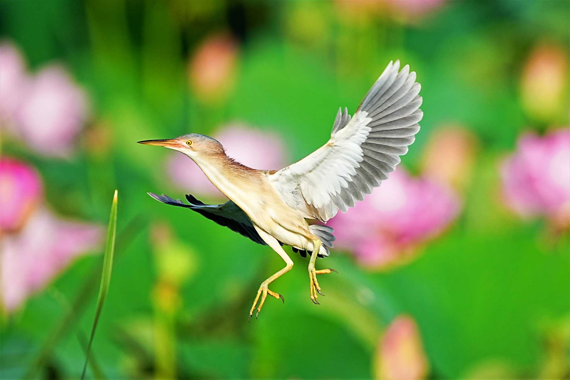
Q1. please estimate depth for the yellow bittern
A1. 1.26 m

